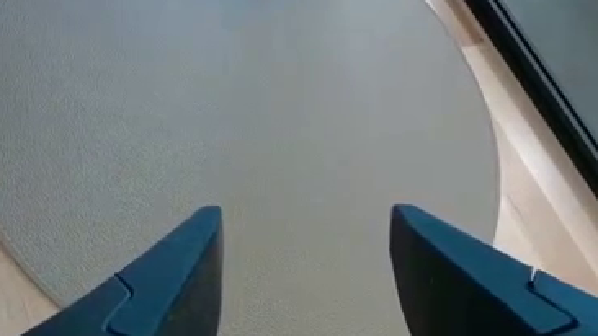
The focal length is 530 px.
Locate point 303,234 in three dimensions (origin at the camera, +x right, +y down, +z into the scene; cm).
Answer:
(0.2, 4.0, 32.6)

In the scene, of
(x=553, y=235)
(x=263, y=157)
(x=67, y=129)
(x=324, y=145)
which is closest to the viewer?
(x=67, y=129)

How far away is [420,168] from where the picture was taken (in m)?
0.385

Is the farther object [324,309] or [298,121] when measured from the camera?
[298,121]

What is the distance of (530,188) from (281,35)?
226mm

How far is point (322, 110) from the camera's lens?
0.372 m

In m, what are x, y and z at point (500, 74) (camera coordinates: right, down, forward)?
(0.175, -0.082, 0.467)

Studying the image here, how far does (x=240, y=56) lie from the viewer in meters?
0.363

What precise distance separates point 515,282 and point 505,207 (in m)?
0.351

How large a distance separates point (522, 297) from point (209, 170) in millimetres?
262

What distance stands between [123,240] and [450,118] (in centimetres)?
26.3

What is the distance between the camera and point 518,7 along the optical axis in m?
2.036

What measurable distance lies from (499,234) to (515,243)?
0.014 meters

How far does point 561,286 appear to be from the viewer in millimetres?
75

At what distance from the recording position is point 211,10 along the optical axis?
1.210ft

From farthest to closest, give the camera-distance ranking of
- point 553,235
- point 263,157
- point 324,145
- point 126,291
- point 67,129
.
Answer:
point 553,235 > point 324,145 > point 263,157 > point 67,129 > point 126,291

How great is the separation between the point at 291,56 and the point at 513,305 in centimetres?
32.9

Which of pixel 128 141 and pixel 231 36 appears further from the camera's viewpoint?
pixel 231 36

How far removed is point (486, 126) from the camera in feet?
1.412

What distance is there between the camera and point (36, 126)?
28.7 cm

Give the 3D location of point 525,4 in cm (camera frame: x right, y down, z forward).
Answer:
(86.8, -63.4, 205.5)

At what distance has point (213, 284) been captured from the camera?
0.091 m

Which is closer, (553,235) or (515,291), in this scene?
(515,291)
